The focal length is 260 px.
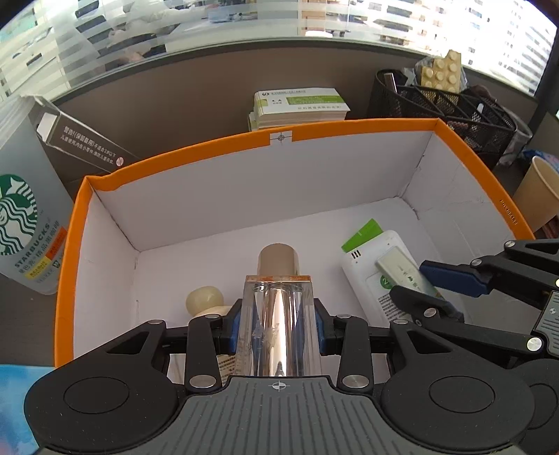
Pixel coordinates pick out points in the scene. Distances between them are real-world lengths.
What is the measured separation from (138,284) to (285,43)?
0.907 feet

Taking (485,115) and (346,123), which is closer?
(346,123)

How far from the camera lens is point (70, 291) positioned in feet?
0.35

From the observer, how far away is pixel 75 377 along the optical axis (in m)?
0.05

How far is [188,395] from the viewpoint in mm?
54

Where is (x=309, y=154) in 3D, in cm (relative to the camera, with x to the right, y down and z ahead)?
(2.1, -6.3, 18.1)

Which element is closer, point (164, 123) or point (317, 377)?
point (317, 377)

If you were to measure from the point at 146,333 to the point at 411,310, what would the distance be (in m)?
0.14

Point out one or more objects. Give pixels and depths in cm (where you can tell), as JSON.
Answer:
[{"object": "box", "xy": [182, 154], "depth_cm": 15.1}, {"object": "clear bottle", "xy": [278, 322]}]

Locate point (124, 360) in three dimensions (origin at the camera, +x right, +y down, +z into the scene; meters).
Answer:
(-0.046, 0.035, 0.062)

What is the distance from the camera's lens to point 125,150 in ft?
0.72

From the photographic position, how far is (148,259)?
22.1 cm

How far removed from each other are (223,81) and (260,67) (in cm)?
4.2

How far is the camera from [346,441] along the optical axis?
0.04m

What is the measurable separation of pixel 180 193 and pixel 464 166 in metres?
0.22

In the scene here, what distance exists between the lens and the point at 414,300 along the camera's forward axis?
138 millimetres

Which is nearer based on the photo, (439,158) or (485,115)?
(439,158)

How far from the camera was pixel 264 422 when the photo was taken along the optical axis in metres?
0.05
